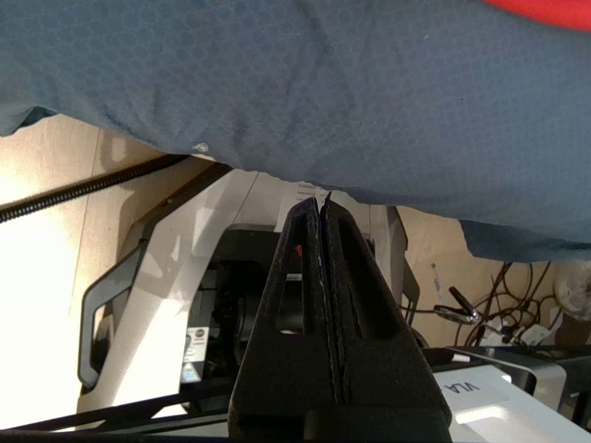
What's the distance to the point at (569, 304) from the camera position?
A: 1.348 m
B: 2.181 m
A

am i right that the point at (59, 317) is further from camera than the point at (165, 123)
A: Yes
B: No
A

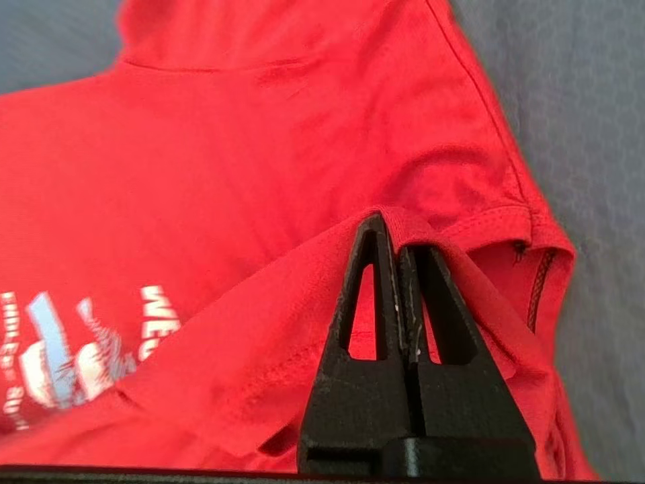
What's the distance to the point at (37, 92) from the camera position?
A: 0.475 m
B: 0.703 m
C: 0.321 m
C

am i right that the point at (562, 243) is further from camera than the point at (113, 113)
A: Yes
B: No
B

